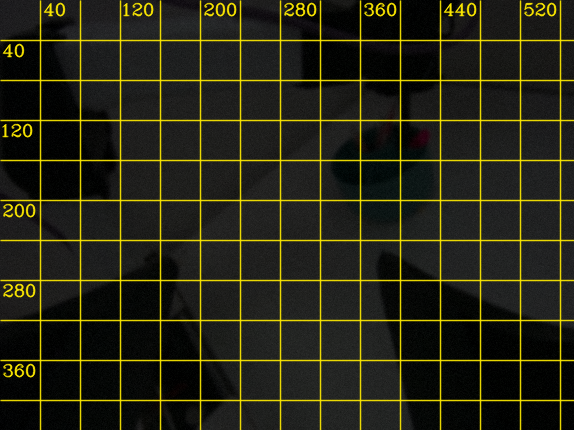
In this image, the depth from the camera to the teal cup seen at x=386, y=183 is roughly 0.485 meters.
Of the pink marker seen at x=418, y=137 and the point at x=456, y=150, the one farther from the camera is the point at x=456, y=150.
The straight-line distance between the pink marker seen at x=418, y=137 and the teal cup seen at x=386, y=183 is 0.077 meters.
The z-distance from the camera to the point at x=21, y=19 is 0.514 meters.
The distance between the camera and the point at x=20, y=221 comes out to 0.621 meters.
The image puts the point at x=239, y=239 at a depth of 0.688 meters.
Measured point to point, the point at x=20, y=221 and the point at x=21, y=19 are 0.328 meters apart.
